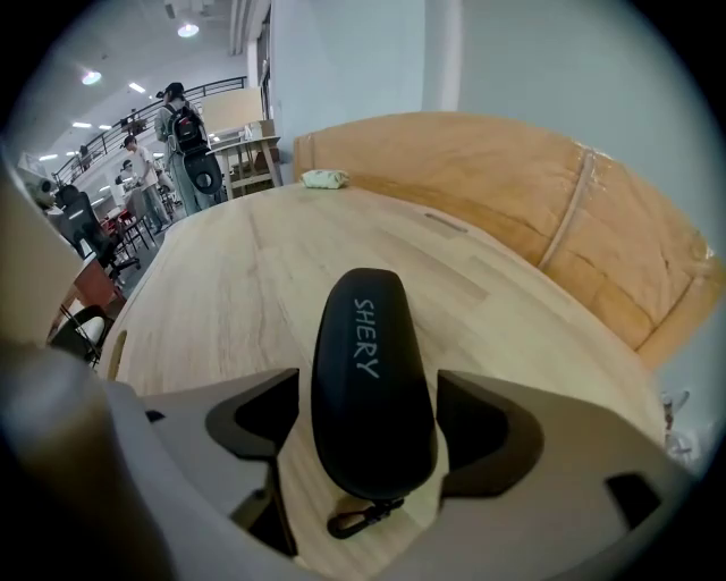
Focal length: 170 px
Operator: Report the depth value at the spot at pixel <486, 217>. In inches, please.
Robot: 12.6 inches
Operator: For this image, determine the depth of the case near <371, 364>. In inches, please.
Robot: 3.9 inches
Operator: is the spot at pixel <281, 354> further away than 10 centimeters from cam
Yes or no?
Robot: yes
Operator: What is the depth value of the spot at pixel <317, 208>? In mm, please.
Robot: 417 millimeters
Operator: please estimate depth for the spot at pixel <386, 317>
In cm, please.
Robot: 12.0 centimeters
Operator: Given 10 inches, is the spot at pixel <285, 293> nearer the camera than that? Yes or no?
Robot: yes
